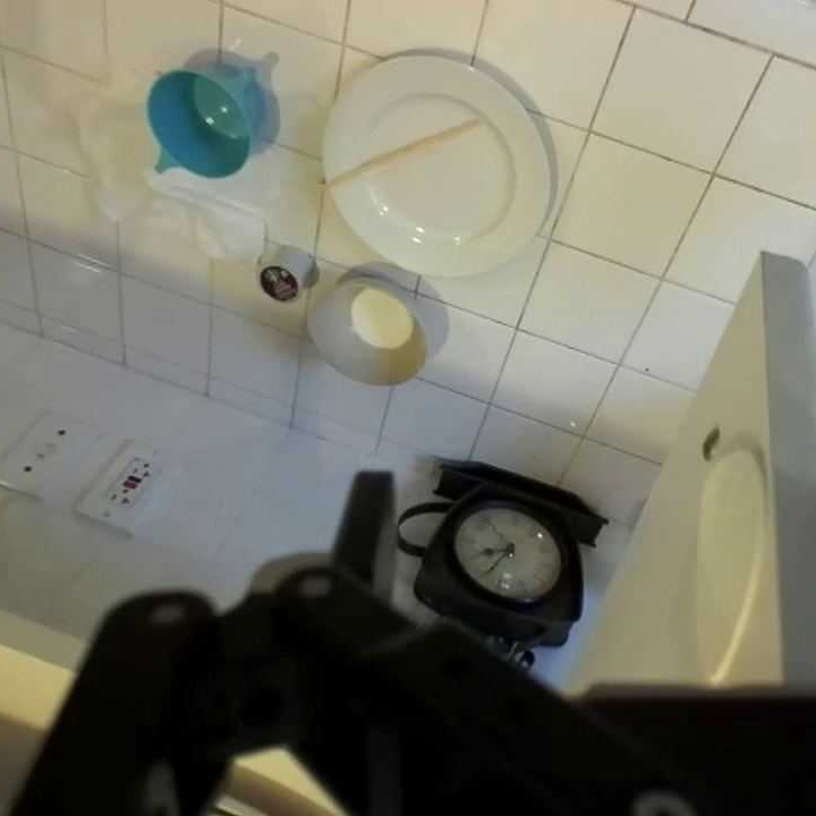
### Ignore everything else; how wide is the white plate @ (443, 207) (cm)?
21.1 cm

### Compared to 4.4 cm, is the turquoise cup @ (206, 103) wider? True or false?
True.

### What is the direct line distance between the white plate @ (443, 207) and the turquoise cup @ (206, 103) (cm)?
Around 23.8 cm.

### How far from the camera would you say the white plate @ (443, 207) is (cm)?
It's roughly 77.5 cm from the lens.

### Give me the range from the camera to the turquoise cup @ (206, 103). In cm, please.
76.8 cm or so.

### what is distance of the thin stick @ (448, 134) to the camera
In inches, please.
28.7 in or so.

